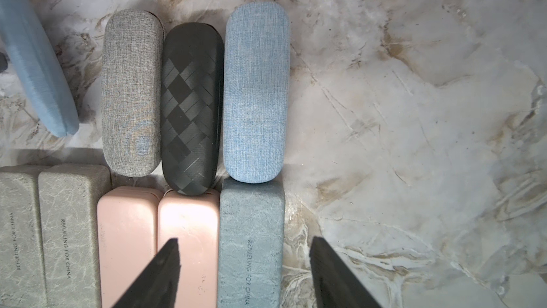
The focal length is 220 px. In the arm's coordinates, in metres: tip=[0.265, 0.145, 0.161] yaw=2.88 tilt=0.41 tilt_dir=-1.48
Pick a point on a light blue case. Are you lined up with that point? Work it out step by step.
Light blue case: pixel (25, 40)
Spot straight below the gripper: (266, 172)
Offset right in the picture ≈ -0.233 m
Offset up in the picture ≈ 0.117 m
Picture right, in the arm's axes = (cos(yaw), sin(yaw)) = (cos(2.88), sin(2.88)) = (-0.966, 0.259)
Picture up, in the arm's axes = (-sin(yaw), cos(yaw)) = (-0.259, -0.966)
Move = offset right · picture right + offset up · picture up = -0.233 · (-0.966, 0.259) + 0.117 · (-0.259, -0.966) = (0.195, -0.173) m
Goal = tip + move = (0.265, 0.145) + (0.195, -0.173) = (0.460, -0.028) m
Length of the move = √(0.195² + (-0.173)²) = 0.261 m
Lined up (within 0.02 m)? 0.261 ≥ 0.02, so no
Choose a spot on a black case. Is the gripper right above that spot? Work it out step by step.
Black case: pixel (193, 53)
Spot straight below the gripper: (266, 172)
Offset right in the picture ≈ -0.067 m
Offset up in the picture ≈ 0.103 m
Picture right, in the arm's axes = (cos(yaw), sin(yaw)) = (cos(2.88), sin(2.88)) = (-0.966, 0.259)
Picture up, in the arm's axes = (-sin(yaw), cos(yaw)) = (-0.259, -0.966)
Move = offset right · picture right + offset up · picture up = -0.067 · (-0.966, 0.259) + 0.103 · (-0.259, -0.966) = (0.038, -0.117) m
Goal = tip + move = (0.265, 0.145) + (0.038, -0.117) = (0.303, 0.028) m
Length of the move = √(0.038² + (-0.117)²) = 0.123 m
Lined up (within 0.02 m)? 0.123 ≥ 0.02, so no
